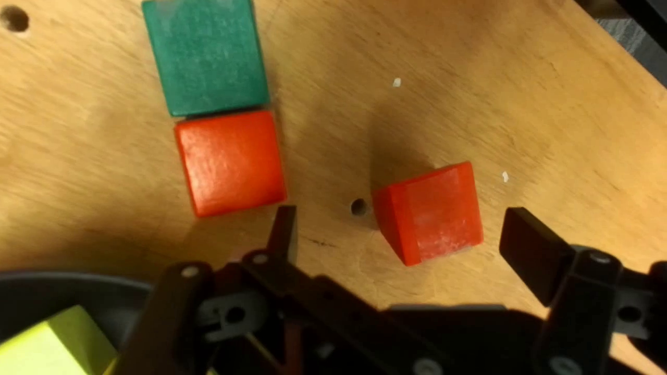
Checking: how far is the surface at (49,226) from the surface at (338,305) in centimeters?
about 14.0 cm

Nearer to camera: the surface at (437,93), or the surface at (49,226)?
the surface at (49,226)

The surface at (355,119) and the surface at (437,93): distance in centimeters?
about 4.6 cm

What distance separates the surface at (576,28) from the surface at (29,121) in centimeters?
about 26.4 cm

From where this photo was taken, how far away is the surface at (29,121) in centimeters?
about 15.0 cm

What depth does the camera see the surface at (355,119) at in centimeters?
about 18.5 cm

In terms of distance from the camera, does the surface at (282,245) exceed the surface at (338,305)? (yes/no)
yes

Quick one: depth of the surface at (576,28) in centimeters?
about 20.7 cm

